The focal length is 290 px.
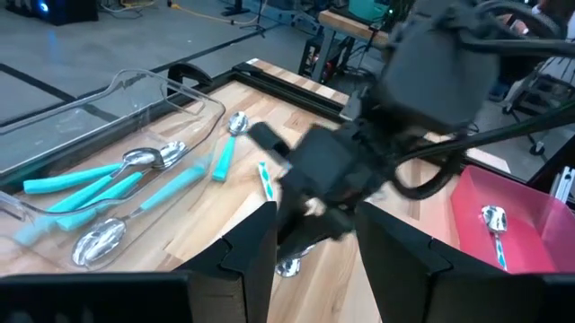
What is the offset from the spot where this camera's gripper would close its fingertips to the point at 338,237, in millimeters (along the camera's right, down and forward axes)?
(29, 40, 126)

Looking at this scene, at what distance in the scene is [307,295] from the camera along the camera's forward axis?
0.336 metres

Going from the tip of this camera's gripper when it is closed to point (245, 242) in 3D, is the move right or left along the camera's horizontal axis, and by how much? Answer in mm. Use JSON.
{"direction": "left", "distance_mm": 21}

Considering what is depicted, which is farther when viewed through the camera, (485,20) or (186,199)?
(186,199)

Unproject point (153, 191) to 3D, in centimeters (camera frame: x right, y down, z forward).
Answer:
(-18.3, 3.6, 38.7)

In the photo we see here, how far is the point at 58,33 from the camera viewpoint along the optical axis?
251.2cm

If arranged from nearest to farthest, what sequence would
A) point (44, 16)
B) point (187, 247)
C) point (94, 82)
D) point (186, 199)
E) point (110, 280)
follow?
point (110, 280) < point (187, 247) < point (186, 199) < point (94, 82) < point (44, 16)

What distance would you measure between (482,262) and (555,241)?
2.042 feet

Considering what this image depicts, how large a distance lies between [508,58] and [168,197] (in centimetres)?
38.2

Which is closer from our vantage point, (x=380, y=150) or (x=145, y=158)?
(x=380, y=150)

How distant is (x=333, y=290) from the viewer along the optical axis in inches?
13.76

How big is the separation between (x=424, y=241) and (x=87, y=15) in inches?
145.41

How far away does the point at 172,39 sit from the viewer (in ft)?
9.945

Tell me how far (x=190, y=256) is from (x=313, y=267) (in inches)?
5.88

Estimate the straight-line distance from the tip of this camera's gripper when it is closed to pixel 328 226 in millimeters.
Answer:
129

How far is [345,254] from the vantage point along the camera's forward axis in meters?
0.396

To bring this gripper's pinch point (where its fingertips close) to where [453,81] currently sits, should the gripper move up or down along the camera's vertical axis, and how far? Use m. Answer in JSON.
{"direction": "up", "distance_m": 0.068}

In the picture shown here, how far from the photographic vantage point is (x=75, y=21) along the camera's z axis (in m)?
2.733

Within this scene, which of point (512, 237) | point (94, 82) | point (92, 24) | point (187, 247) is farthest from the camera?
point (92, 24)

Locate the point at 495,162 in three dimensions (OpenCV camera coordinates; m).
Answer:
(0.524, -0.004, 0.737)

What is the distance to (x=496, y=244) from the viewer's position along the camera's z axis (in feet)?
1.580

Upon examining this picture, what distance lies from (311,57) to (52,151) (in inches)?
96.59

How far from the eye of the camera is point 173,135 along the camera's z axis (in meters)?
0.500

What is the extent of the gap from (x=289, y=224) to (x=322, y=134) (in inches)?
3.63

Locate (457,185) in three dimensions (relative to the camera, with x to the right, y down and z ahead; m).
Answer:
(0.315, 0.039, 0.545)

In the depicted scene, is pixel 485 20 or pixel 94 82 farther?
pixel 94 82

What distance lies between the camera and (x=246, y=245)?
2.79 inches
